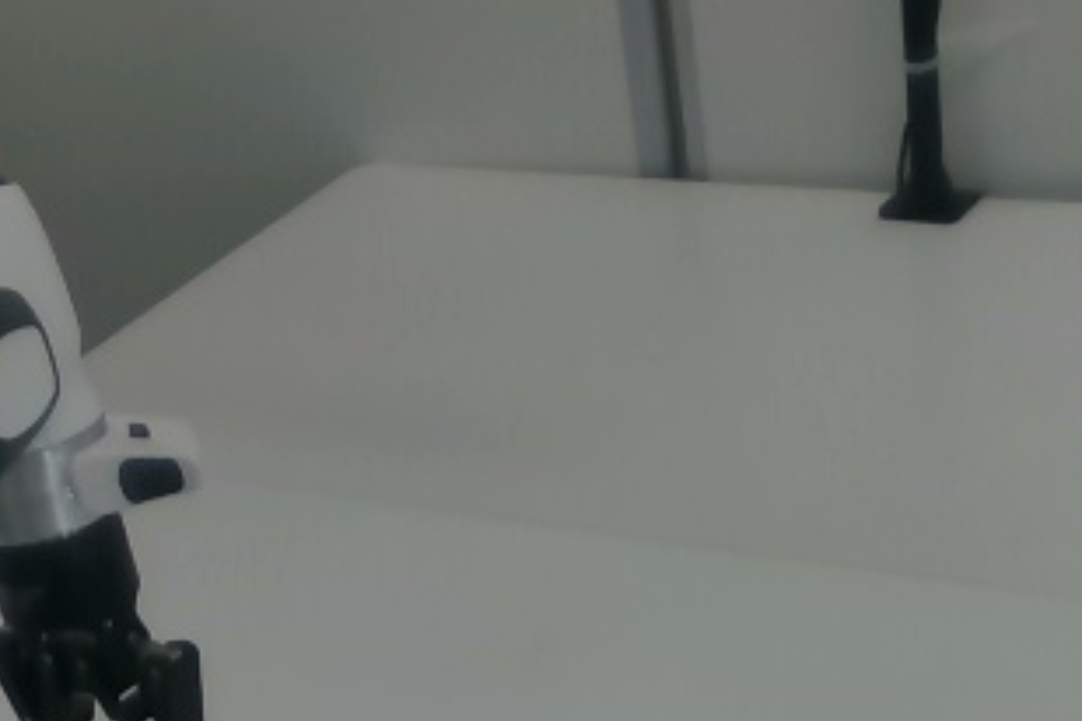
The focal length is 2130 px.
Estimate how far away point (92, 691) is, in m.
1.152
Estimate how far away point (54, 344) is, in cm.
106.2
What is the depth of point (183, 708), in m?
1.159
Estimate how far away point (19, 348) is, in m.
1.004
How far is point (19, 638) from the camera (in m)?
1.174
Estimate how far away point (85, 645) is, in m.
1.145
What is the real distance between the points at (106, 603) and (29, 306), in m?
0.166
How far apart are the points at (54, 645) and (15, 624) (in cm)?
3.8
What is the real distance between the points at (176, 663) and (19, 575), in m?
0.093
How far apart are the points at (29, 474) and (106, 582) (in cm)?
7.8
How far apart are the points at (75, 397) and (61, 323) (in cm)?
3.9
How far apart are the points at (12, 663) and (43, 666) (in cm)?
4.0
